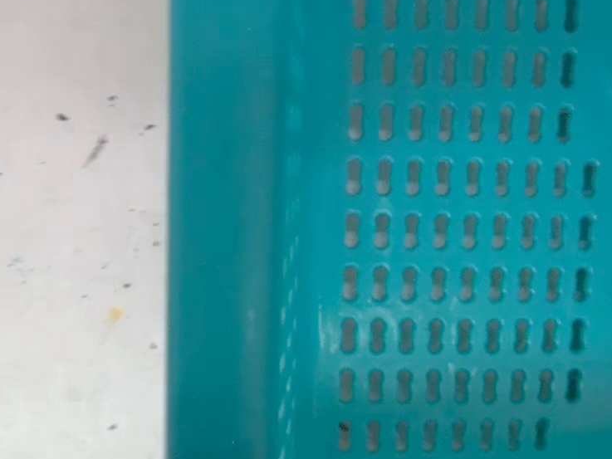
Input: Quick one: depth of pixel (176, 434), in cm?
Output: 6.5 cm
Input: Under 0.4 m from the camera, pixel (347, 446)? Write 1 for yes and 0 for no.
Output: 1
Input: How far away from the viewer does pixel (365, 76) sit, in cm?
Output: 16.5 cm
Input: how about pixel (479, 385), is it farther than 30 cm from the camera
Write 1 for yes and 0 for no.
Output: 0
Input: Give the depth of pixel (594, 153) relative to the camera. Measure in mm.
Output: 184 mm
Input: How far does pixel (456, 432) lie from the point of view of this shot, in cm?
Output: 18.9 cm
